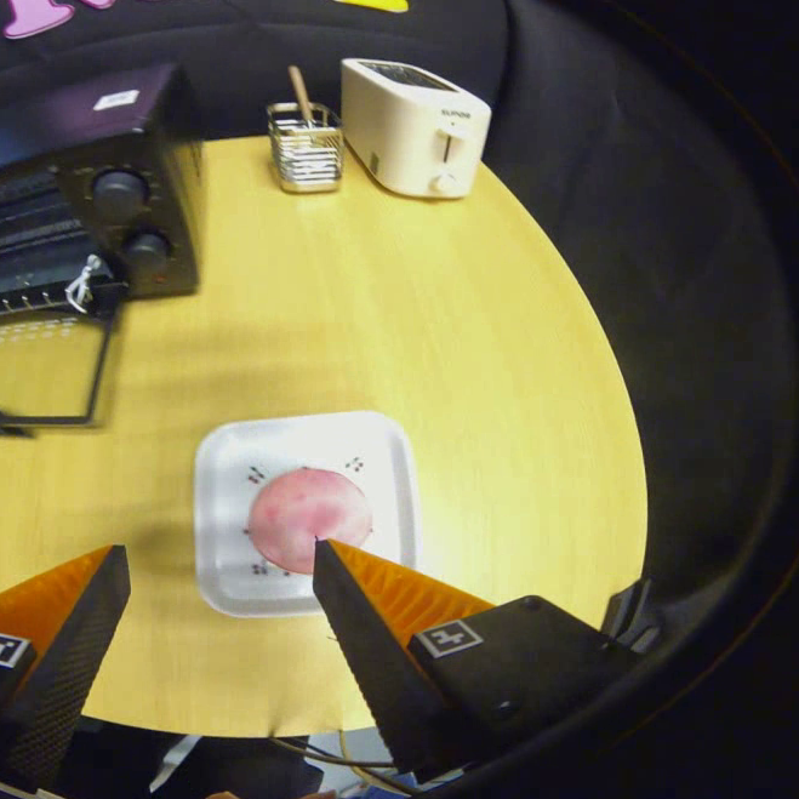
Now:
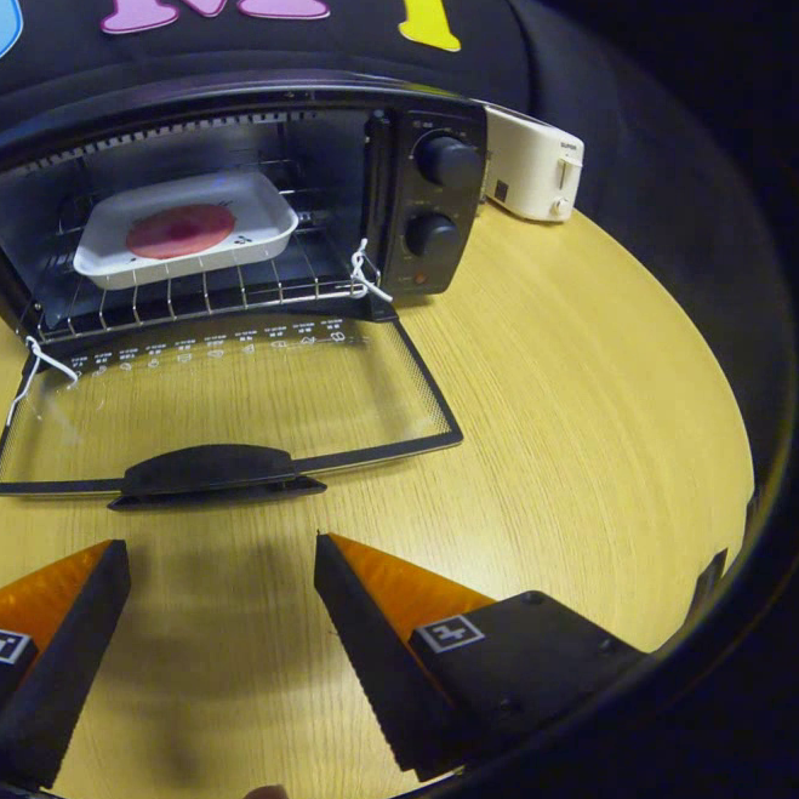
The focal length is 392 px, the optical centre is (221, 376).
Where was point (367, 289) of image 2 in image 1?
[91, 295]
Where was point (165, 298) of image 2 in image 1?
out of view
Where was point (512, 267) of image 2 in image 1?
[333, 249]
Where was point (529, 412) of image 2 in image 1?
[221, 406]
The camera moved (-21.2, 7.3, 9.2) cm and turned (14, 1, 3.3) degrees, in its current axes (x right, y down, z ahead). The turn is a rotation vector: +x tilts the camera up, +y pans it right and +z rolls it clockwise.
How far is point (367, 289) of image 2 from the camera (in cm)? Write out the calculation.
Match in image 1: (91, 295)
Lens distortion: too large to triangulate
Estimated depth ≈ 22.9 cm
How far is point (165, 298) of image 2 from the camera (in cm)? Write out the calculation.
Match in image 1: out of view, so can't triangulate
Estimated depth ≈ 26.1 cm
